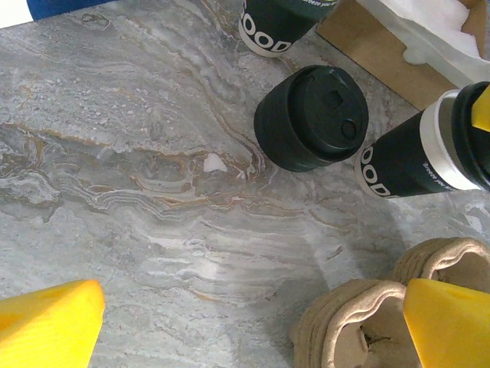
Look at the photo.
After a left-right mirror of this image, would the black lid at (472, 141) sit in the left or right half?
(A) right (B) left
B
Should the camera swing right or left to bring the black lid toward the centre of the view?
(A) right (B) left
A
